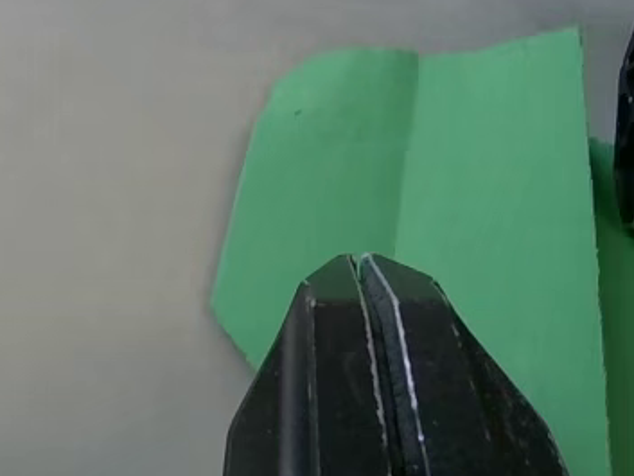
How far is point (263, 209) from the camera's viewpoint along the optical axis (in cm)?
14.3

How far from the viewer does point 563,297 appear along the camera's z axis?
116 mm

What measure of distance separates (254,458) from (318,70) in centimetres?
11.9

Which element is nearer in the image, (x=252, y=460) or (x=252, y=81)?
(x=252, y=460)

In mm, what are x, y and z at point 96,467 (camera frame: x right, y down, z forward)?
(-35, 36, 111)

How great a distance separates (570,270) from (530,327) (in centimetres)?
1.2

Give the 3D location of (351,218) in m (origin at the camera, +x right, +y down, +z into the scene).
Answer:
(0.007, -0.004, 0.144)

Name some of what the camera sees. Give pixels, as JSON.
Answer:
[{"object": "green sheet", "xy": [484, 185]}]

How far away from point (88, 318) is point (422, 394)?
0.261 feet

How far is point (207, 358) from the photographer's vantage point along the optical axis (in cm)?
12.5

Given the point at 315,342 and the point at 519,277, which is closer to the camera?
the point at 315,342

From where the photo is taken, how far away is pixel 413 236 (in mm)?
143

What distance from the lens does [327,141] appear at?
0.511ft

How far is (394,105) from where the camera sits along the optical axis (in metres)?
0.165

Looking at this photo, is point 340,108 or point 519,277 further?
point 340,108

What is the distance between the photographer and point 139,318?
0.127 m

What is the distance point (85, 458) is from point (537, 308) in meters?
0.077

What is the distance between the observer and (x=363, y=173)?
6.01 inches
